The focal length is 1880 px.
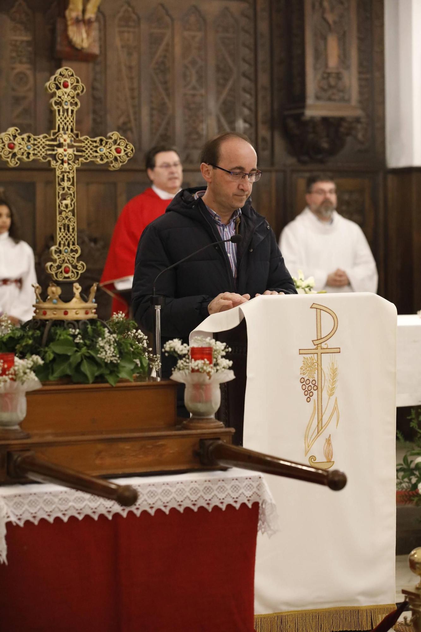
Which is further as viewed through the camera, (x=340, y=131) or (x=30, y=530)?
(x=340, y=131)

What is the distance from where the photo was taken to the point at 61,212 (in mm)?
6540

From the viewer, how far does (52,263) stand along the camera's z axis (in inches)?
252

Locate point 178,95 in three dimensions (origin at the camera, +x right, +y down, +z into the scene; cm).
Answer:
(-29, -199, 1700)

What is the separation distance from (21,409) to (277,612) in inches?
90.1

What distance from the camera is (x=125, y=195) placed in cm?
1678

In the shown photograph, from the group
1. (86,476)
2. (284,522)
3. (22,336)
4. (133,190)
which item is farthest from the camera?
(133,190)

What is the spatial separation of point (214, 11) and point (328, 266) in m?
2.58

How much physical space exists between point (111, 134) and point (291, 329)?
3.31 feet

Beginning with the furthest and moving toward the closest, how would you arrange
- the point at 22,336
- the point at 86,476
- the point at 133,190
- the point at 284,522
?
the point at 133,190 > the point at 284,522 > the point at 22,336 > the point at 86,476

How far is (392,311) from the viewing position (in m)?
7.39

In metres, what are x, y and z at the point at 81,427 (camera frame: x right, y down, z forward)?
(-0.39, 0.33, 5.59)

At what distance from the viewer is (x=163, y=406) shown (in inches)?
230

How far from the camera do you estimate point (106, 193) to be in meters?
16.7

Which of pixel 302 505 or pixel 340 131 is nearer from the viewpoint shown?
pixel 302 505

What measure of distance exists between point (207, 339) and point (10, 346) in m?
0.62

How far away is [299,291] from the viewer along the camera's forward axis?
10.8 metres

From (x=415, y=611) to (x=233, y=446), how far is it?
1223 millimetres

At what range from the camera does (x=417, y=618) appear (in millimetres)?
6224

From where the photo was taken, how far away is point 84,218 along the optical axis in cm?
1663

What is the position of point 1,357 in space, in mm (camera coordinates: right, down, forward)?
(-576, 114, 5181)

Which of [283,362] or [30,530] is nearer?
[30,530]

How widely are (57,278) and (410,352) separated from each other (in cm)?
345
